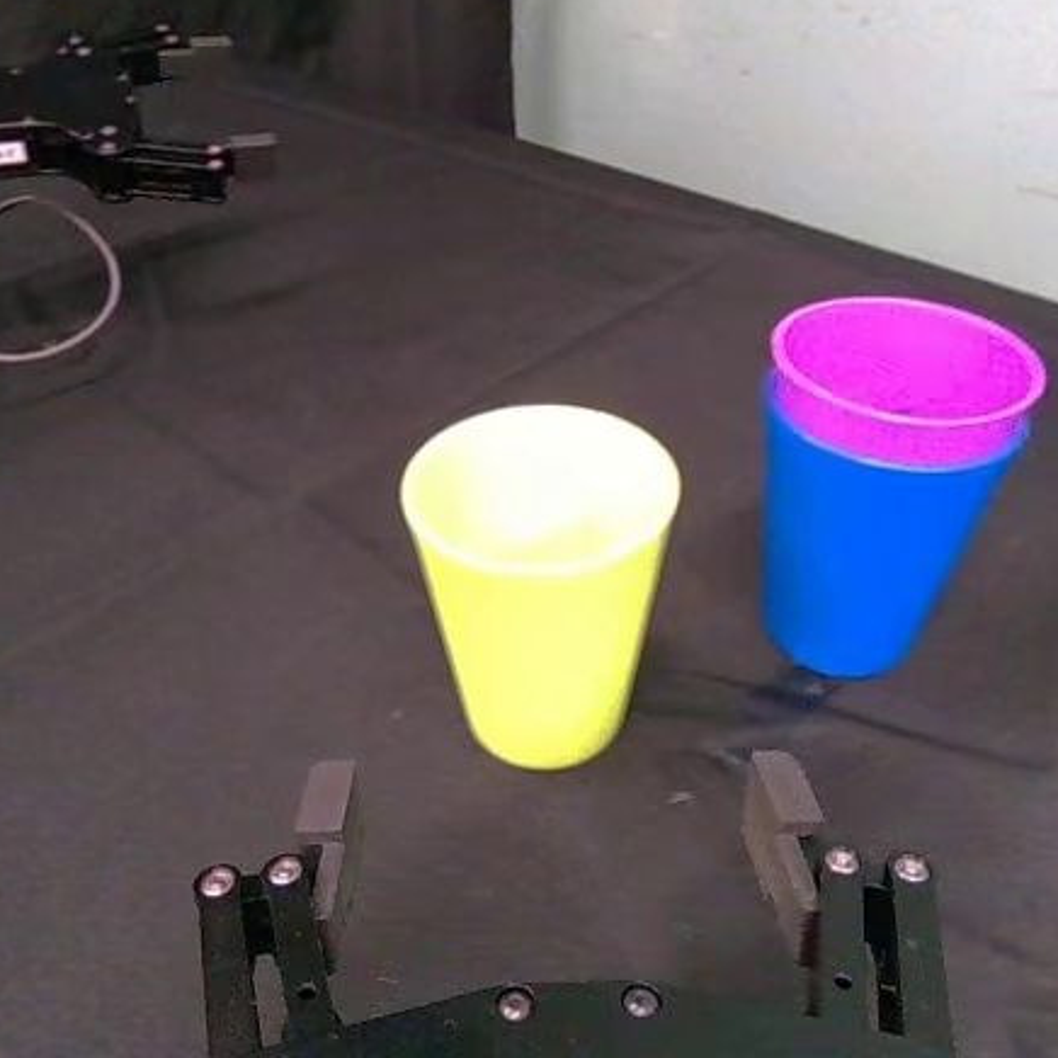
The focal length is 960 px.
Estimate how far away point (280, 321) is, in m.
0.47
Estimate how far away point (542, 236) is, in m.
0.54
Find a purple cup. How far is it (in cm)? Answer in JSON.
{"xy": [911, 374], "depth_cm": 26.9}
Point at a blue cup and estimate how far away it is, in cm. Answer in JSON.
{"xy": [869, 556], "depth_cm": 24.2}
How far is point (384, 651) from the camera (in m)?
0.29
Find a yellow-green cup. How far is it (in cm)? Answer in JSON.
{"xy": [539, 583], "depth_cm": 20.1}
